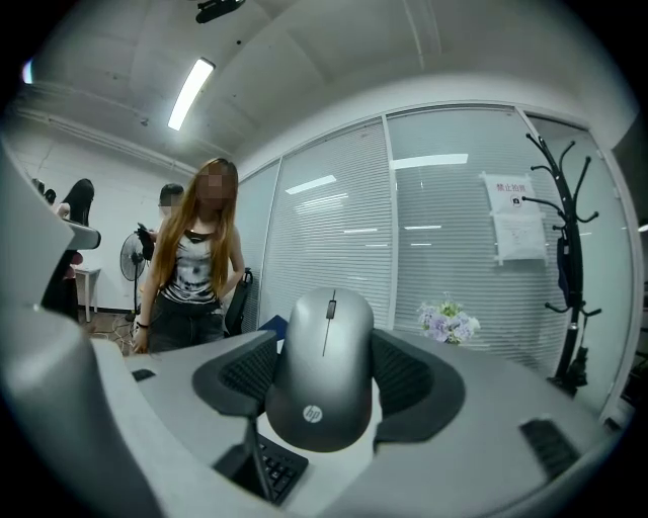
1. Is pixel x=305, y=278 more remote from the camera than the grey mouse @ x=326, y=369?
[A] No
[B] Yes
B
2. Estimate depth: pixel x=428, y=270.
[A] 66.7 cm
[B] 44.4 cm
A
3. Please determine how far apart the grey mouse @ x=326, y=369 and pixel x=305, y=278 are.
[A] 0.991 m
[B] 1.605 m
A
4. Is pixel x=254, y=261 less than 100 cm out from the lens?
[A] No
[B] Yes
A
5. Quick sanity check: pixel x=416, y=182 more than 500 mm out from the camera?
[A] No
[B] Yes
B
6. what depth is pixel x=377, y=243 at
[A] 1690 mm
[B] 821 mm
B
